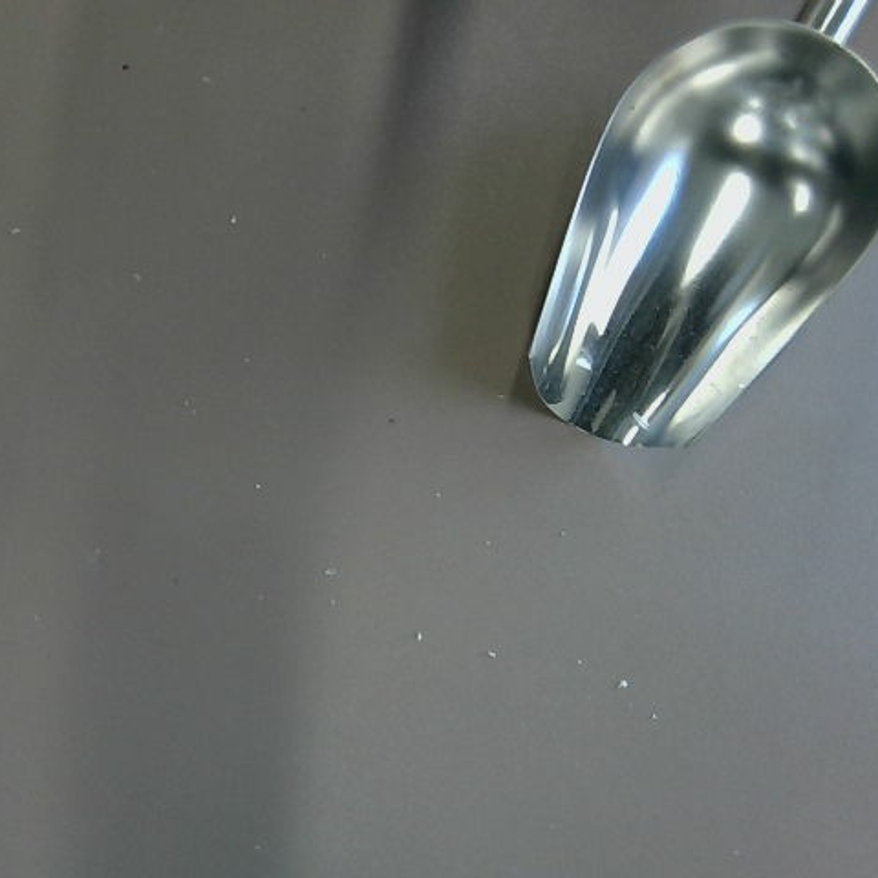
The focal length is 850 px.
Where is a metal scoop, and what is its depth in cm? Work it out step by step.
Pixel: (743, 174)
Endpoints: (596, 154), (846, 272)
Size in the image = sqrt((846 - 596)^2 + (272 - 154)^2) = 276 px
Actual size ≈ 9.2 cm
Distance from the camera = focal length * actual size / size in the image = 850 * 9.2 / 276 = 28.3 cm
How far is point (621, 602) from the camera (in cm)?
32.2
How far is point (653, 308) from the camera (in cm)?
29.4
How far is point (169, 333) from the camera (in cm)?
32.2
